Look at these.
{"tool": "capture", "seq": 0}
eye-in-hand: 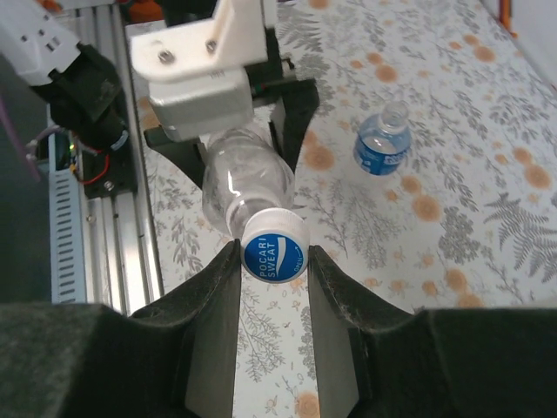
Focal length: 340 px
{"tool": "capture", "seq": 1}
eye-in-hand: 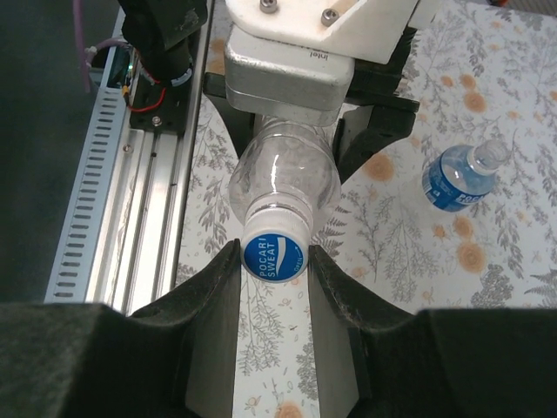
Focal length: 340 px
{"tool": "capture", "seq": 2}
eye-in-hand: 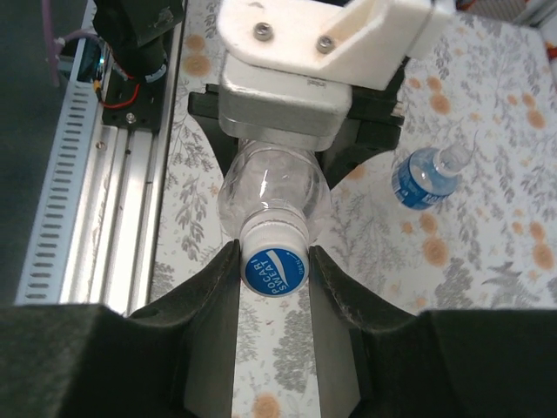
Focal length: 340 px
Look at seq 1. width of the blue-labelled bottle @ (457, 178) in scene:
0.062 m.
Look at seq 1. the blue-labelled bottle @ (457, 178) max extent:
0.092 m.
